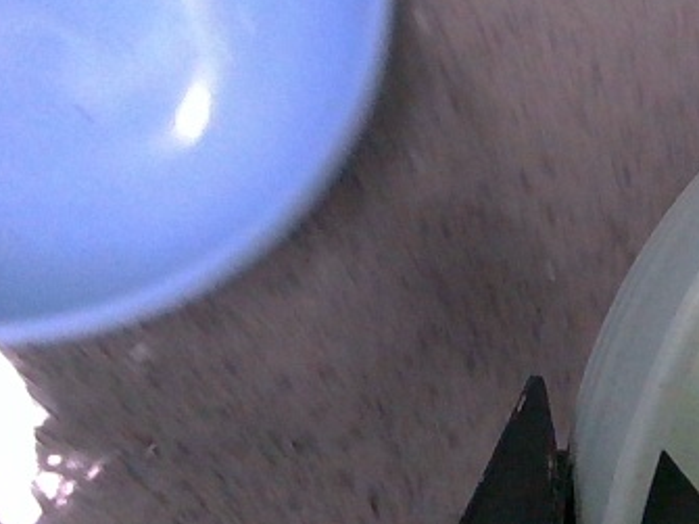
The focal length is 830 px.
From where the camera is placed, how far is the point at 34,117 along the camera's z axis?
0.205 meters

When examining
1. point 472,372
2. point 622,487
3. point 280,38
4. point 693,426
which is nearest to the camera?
point 622,487

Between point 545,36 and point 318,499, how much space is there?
14.2 centimetres

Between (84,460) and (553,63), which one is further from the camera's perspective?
(553,63)

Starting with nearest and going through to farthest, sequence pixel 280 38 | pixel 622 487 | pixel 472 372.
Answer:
pixel 622 487 < pixel 280 38 < pixel 472 372

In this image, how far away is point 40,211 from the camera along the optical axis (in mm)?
198

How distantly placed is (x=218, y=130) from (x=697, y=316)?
156 mm

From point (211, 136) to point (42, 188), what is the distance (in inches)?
1.55

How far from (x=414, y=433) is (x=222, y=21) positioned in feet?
0.375

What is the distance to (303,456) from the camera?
0.697ft

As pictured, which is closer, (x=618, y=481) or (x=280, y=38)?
(x=618, y=481)

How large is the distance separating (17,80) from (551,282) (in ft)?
0.472

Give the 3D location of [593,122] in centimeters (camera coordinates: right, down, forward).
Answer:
(7.2, -4.1, 23.6)

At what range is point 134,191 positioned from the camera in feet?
0.668

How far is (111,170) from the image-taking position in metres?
0.205

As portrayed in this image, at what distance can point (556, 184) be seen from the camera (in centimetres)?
23.1

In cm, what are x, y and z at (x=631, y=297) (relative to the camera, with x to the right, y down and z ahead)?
(3.1, 0.4, 8.8)

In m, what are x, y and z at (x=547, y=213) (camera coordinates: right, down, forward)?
(0.056, -0.014, 0.230)

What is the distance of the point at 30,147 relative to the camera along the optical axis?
204 millimetres

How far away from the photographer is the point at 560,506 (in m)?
0.077

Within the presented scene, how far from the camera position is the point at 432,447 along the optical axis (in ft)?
0.717

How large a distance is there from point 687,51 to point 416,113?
9.3 centimetres

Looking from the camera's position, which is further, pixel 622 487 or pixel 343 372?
pixel 343 372
